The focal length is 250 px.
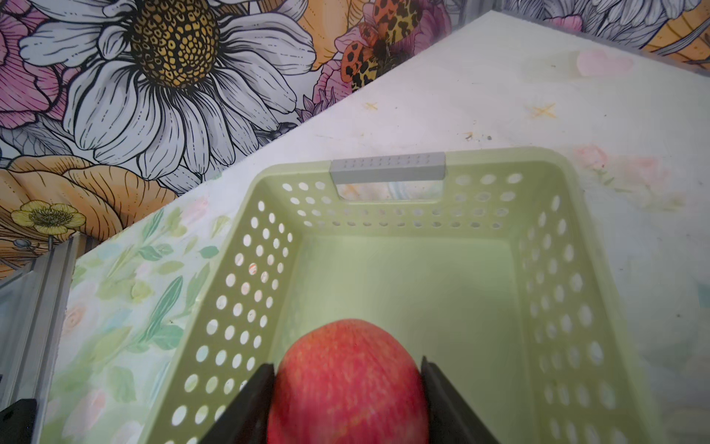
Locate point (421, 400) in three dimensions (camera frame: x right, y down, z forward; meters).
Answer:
(0.023, 0.050, 0.079)

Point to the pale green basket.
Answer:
(246, 292)

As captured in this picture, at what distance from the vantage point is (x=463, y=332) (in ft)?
0.591

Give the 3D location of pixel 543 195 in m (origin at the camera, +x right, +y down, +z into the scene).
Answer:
(0.119, -0.021, 0.151)

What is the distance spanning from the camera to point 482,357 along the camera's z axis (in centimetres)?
17.0

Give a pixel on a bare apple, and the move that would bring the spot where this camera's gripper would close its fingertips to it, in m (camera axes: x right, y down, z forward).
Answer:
[348,384], offset (-0.001, -0.009, -0.022)

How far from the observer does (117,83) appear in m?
0.279

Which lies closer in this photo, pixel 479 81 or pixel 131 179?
pixel 479 81

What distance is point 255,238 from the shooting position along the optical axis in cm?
20.0

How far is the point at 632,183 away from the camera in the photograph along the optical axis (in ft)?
0.679

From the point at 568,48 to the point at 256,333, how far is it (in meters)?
0.455

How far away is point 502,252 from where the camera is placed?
0.200m

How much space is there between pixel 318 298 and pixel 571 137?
28.3cm

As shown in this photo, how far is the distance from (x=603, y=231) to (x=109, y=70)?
0.493m

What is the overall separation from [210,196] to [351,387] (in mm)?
337

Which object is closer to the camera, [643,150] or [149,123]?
[643,150]

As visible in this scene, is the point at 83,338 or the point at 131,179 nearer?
the point at 83,338

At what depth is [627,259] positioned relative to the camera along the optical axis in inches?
7.11

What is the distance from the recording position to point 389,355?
8.1cm
